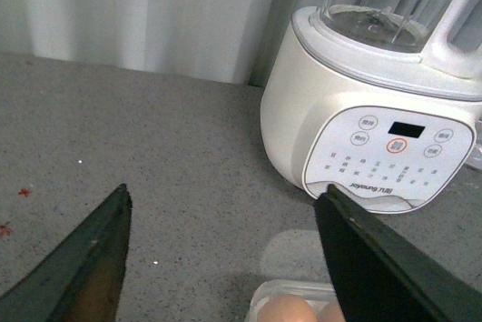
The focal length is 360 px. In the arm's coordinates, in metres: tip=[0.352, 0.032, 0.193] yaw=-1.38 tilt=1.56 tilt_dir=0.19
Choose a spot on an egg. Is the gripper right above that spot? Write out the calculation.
Egg: pixel (287, 315)
Going straight down, the gripper lands: below the image
Gap right in the image ~ 0.093 m
Gap up in the image ~ 0.075 m
Image right, in the arm's axes = (cos(yaw), sin(yaw)) = (cos(-1.38), sin(-1.38)) = (0.190, -0.982)
Image up, in the arm's axes = (-sin(yaw), cos(yaw)) = (0.982, 0.190)
Move = gap right * image right + gap up * image up = 0.093 * (0.190, -0.982) + 0.075 * (0.982, 0.190) = (0.091, -0.077) m
New position = tip + move = (0.352, 0.032) + (0.091, -0.077) = (0.443, -0.045) m
Length of the move = sqrt(0.091**2 + (-0.077)**2) = 0.119 m
Lined up (within 0.02 m)? 0.119 >= 0.02, so no
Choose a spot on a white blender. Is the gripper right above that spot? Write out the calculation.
White blender: pixel (371, 106)
Going straight down, the gripper lands: below the image
Gap right in the image ~ 0.170 m
Gap up in the image ~ 0.215 m
Image right, in the arm's axes = (cos(yaw), sin(yaw)) = (cos(-1.38), sin(-1.38)) = (0.190, -0.982)
Image up, in the arm's axes = (-sin(yaw), cos(yaw)) = (0.982, 0.190)
Move = gap right * image right + gap up * image up = 0.170 * (0.190, -0.982) + 0.215 * (0.982, 0.190) = (0.243, -0.126) m
New position = tip + move = (0.352, 0.032) + (0.243, -0.126) = (0.595, -0.094) m
Length of the move = sqrt(0.243**2 + (-0.126)**2) = 0.274 m
Lined up (within 0.02 m)? 0.274 >= 0.02, so no
